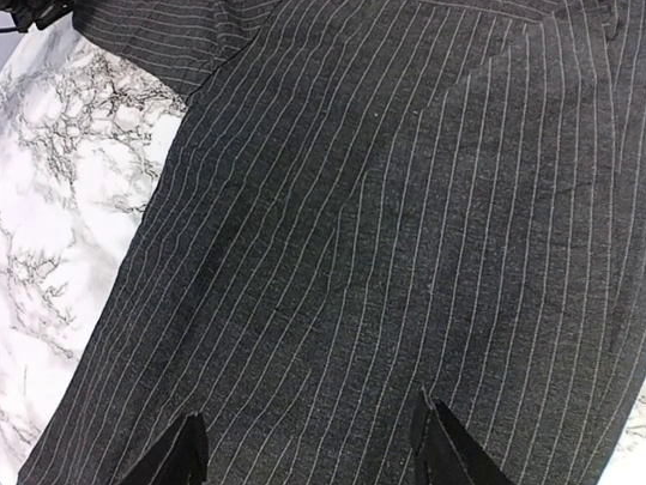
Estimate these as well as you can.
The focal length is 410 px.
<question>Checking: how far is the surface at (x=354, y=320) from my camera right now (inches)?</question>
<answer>Approximately 8.5 inches.</answer>
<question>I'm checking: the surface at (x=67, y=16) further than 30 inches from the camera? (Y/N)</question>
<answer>N.</answer>
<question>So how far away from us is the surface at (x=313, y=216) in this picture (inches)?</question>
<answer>Approximately 9.4 inches.</answer>
